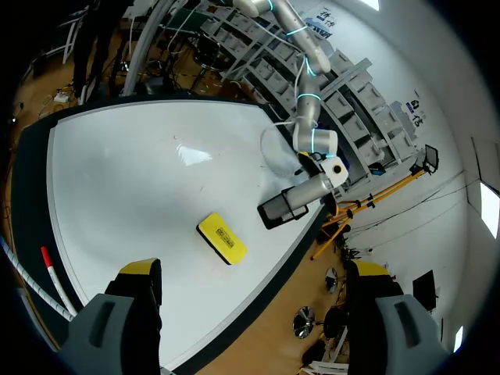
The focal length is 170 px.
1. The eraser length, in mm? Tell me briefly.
110mm end to end.
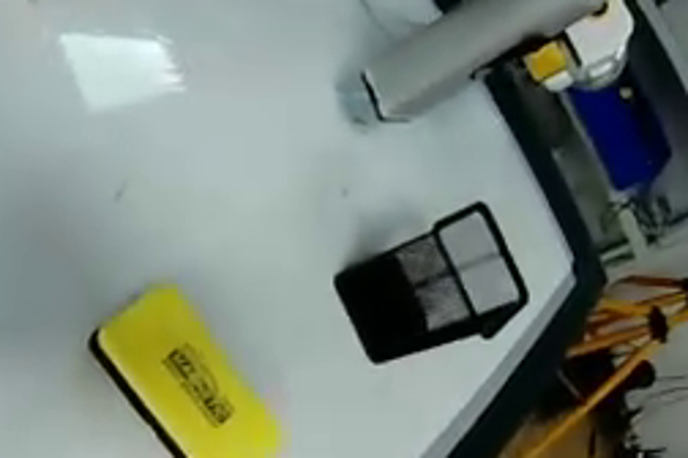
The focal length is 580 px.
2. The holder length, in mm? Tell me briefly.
124mm end to end.
